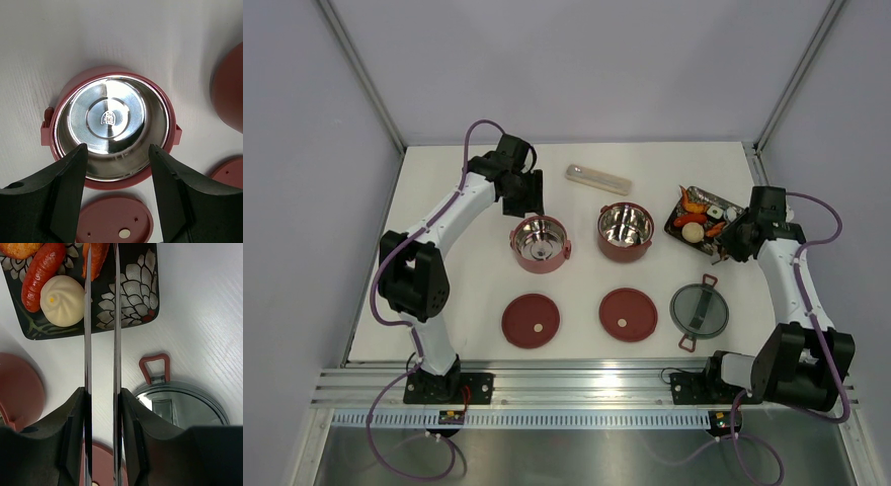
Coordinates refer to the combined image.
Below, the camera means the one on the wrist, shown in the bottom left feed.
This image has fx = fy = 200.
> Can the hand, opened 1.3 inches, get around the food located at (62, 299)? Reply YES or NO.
NO
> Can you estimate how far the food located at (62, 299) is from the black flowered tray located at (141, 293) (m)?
about 0.088 metres
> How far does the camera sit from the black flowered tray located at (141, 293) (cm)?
about 21.6 centimetres
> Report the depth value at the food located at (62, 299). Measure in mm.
about 220 millimetres
